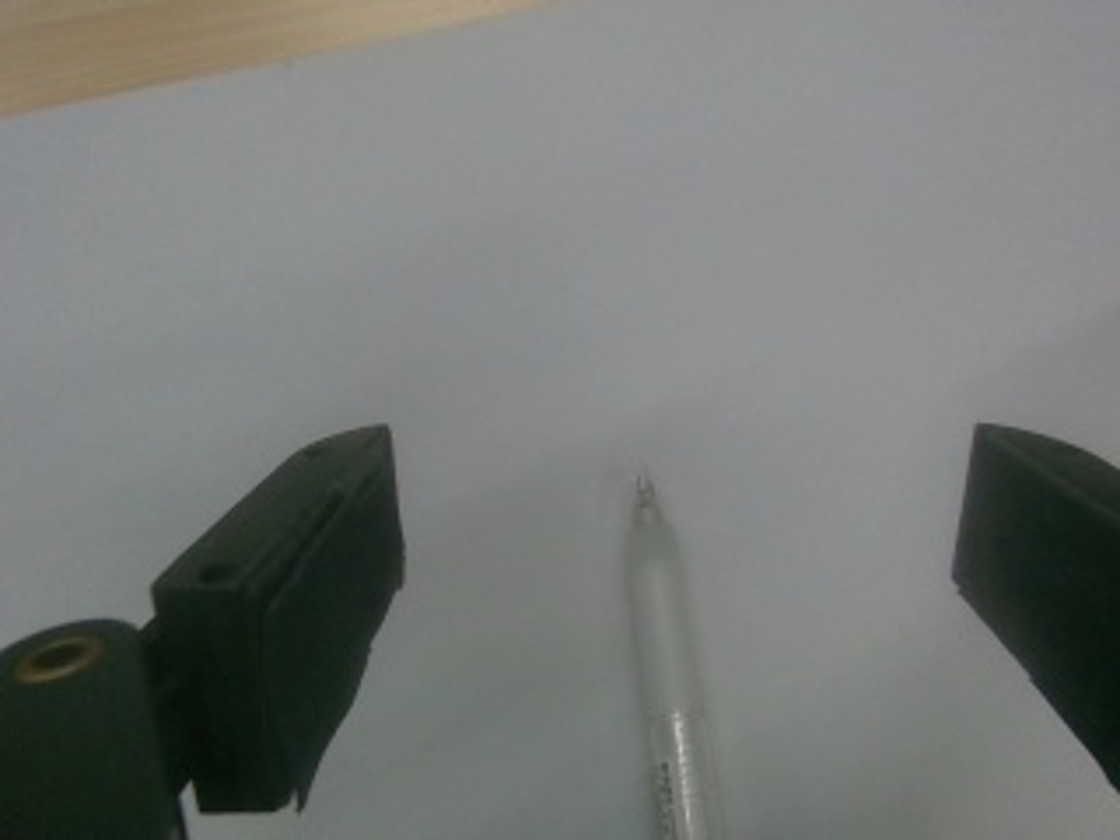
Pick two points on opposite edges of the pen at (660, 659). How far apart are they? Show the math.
Real size ~ 1.2 cm
Endpoints: (636, 662), (696, 656)
Apparent size = sqrt((696 - 636)**2 + (662 - 656)**2) = 60 px
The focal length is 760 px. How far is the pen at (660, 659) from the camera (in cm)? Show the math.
Depth = focal length * real size / apparent size = 760 * 1.2 / 60 = 15.2 cm
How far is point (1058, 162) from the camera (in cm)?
24.5
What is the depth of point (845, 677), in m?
0.160
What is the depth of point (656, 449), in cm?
18.3
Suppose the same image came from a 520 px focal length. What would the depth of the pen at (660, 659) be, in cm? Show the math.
Depth = focal length * real size / apparent size = 520 * 1.2 / 60 = 10.4 cm
